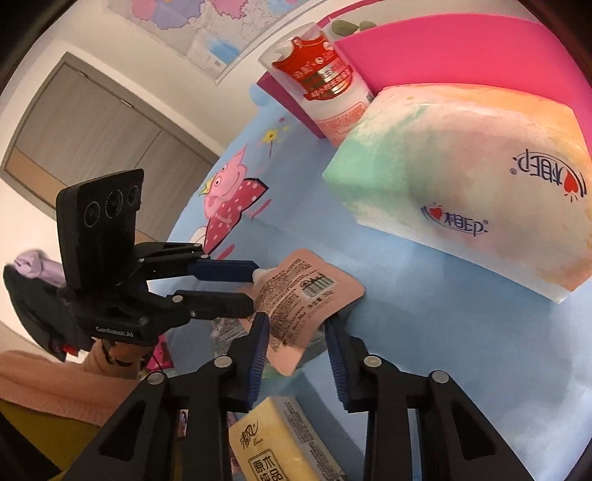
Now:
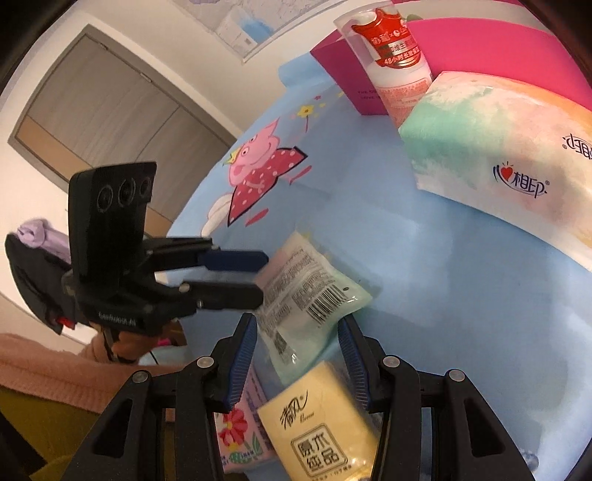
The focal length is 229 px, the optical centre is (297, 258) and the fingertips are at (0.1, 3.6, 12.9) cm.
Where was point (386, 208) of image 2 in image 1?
[331, 245]
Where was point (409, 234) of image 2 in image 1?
[353, 269]
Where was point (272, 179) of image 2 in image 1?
[238, 214]
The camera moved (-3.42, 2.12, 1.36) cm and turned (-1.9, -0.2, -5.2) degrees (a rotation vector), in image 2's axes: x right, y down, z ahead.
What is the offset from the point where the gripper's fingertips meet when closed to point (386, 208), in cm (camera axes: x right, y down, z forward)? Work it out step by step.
Match in image 1: (331, 245)
Lens distortion: too large to triangulate
Depth by eye ≈ 13.6 cm
Right of the camera ≈ 5.6 cm
Down from the camera ≈ -3.2 cm
From the fingertips = (right, down, depth) - fingertips = (5.6, -3.2, 13.6) - (0.1, 3.6, 12.9) = (5.5, -6.8, 0.7) cm
Between the fingers? no
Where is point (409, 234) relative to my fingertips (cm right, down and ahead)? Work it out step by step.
Match in image 1: (353, 269)
Lens distortion: too large to triangulate
Depth by eye ≈ 11.8 cm
Right of the camera ≈ 6.3 cm
Down from the camera ≈ -1.4 cm
From the fingertips = (right, down, depth) - fingertips = (6.3, -1.4, 11.8) - (0.1, 3.6, 12.9) = (6.2, -5.0, -1.1) cm
Between the fingers? no
